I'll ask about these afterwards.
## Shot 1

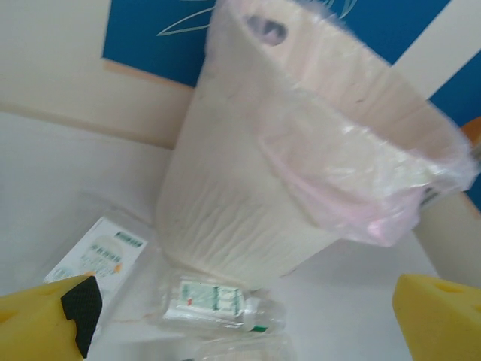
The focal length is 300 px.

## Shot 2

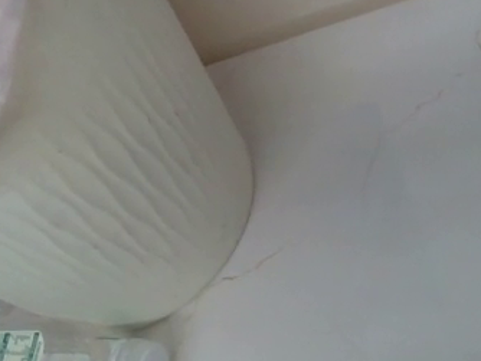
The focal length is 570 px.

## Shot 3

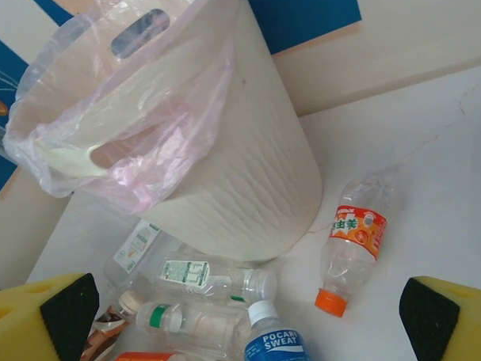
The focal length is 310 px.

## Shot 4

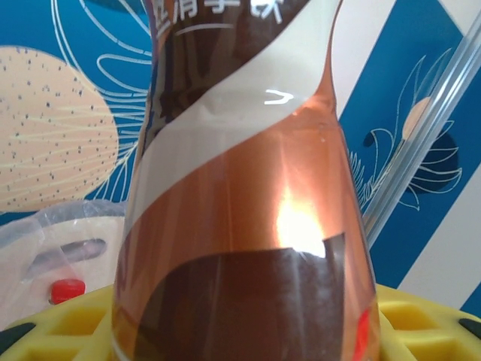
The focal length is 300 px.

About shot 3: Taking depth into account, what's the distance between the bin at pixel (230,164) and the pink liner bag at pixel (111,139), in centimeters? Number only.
10.3

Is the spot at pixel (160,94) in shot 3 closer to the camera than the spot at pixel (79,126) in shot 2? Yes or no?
Yes

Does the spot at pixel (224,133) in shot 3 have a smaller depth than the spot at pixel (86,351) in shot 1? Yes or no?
No

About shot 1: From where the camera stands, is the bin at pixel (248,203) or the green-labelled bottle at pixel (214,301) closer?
bin

